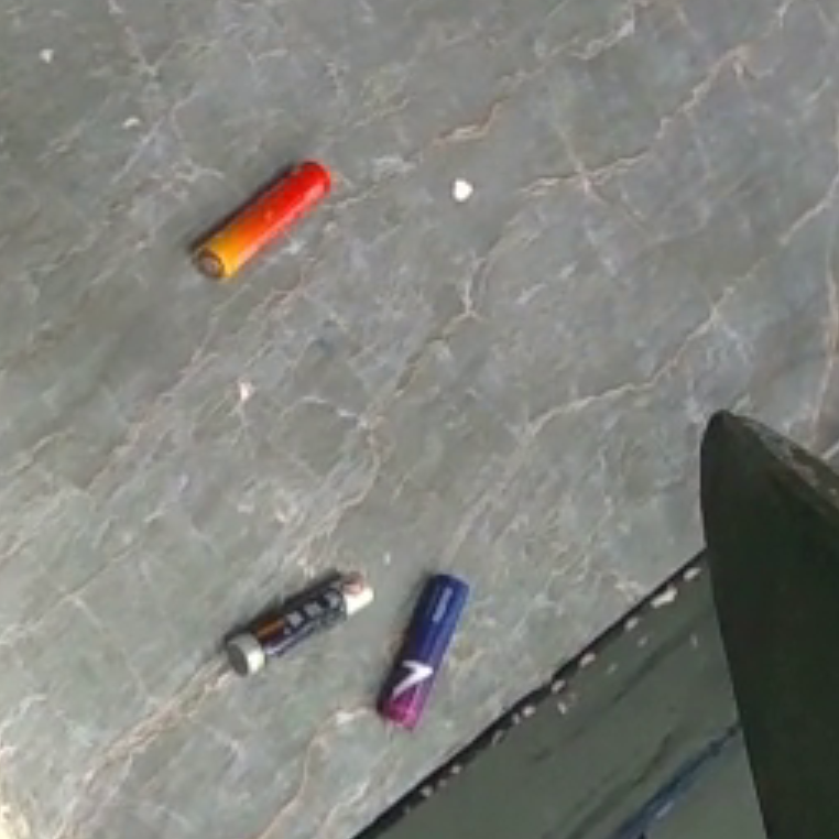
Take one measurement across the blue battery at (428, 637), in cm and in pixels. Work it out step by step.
Real size ~ 4.2 cm
Edges: (395, 723), (452, 579)
Size in the image = sqrt((452 - 395)**2 + (723 - 579)**2) = 155 px
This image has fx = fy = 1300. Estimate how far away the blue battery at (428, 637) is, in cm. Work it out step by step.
Depth = focal length * real size / size in the image = 1300 * 4.2 / 155 = 35.2 cm
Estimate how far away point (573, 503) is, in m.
0.41
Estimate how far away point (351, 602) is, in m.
0.34
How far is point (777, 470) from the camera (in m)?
0.13
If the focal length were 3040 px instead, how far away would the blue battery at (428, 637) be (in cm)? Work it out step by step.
Depth = focal length * real size / size in the image = 3040 * 4.2 / 155 = 82.4 cm
